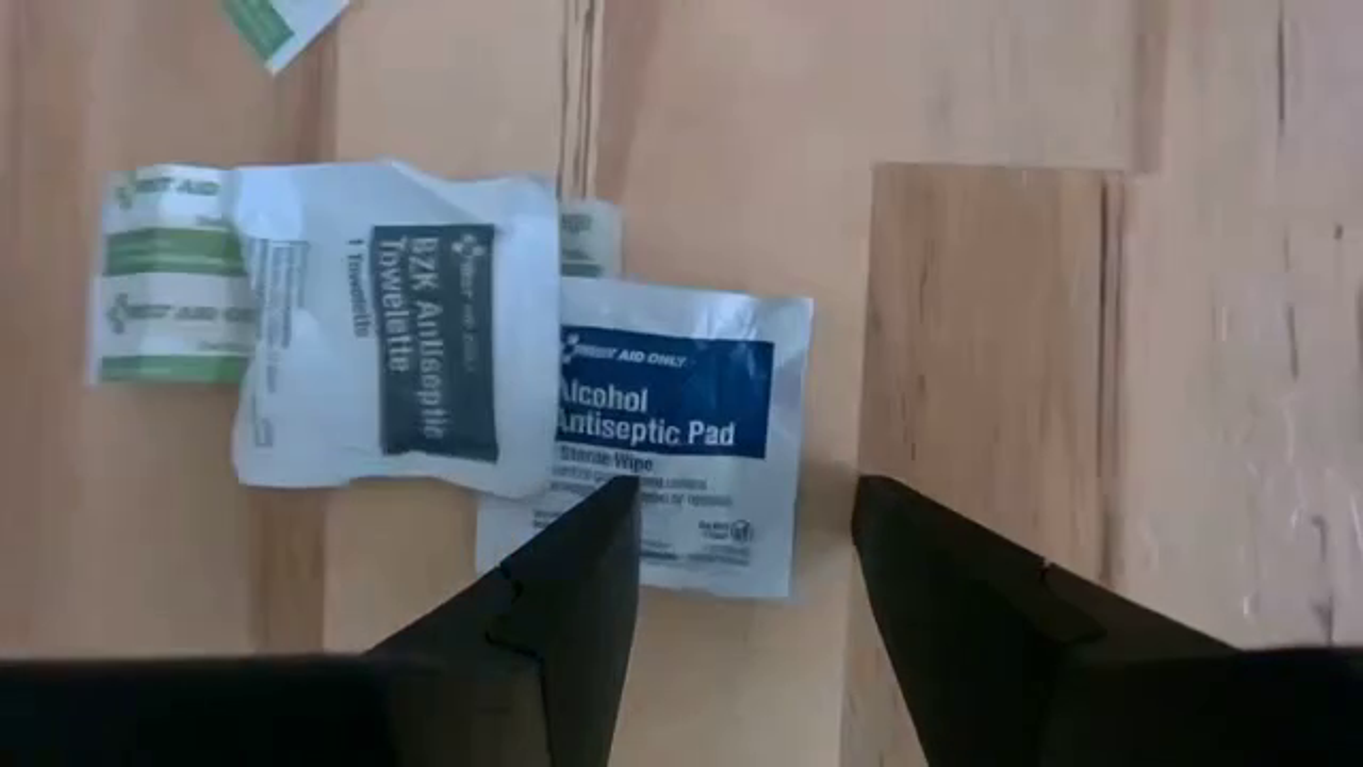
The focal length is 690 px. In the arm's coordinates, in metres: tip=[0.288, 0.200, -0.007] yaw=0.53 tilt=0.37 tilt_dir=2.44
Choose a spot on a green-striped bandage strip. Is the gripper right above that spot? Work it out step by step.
Green-striped bandage strip: at (173, 278)
Where the gripper would land: (761, 500)
Error right in the picture ≈ -0.093 m
Error up in the picture ≈ 0.036 m
Picture right, in the arm's axes = (cos(yaw), sin(yaw)) = (cos(0.53), sin(0.53)) = (0.863, 0.506)
Picture up, in the arm's axes = (-sin(yaw), cos(yaw)) = (-0.506, 0.863)
Move = error right · picture right + error up · picture up = -0.093 · (0.863, 0.506) + 0.036 · (-0.506, 0.863) = (-0.098, -0.016) m
Goal = tip + move = (0.288, 0.200) + (-0.098, -0.016) = (0.190, 0.184) m
Distance to move = √((-0.098)² + (-0.016)²) = 0.099 m
Lined up (within 0.02 m)? 0.099 ≥ 0.02, so no
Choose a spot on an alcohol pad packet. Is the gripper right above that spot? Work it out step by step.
Alcohol pad packet: at (680, 427)
Where the gripper would land: (761, 500)
Error right in the picture ≈ -0.013 m
Error up in the picture ≈ 0.012 m
Picture right, in the arm's axes = (cos(yaw), sin(yaw)) = (cos(0.53), sin(0.53)) = (0.863, 0.506)
Picture up, in the arm's axes = (-sin(yaw), cos(yaw)) = (-0.506, 0.863)
Move = error right · picture right + error up · picture up = -0.013 · (0.863, 0.506) + 0.012 · (-0.506, 0.863) = (-0.017, 0.004) m
Goal = tip + move = (0.288, 0.200) + (-0.017, 0.004) = (0.271, 0.204) m
Distance to move = √((-0.017)² + 0.004²) = 0.017 m
Lined up (within 0.02 m)? 0.017 < 0.02, so yes
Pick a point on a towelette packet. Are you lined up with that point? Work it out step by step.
Towelette packet: at (395, 331)
Where the gripper would land: (761, 500)
Error right in the picture ≈ -0.055 m
Error up in the picture ≈ 0.027 m
Picture right, in the arm's axes = (cos(yaw), sin(yaw)) = (cos(0.53), sin(0.53)) = (0.863, 0.506)
Picture up, in the arm's axes = (-sin(yaw), cos(yaw)) = (-0.506, 0.863)
Move = error right · picture right + error up · picture up = -0.055 · (0.863, 0.506) + 0.027 · (-0.506, 0.863) = (-0.061, -0.005) m
Goal = tip + move = (0.288, 0.200) + (-0.061, -0.005) = (0.227, 0.195) m
Distance to move = √((-0.061)² + (-0.005)²) = 0.061 m
Lined up (within 0.02 m)? 0.061 ≥ 0.02, so no
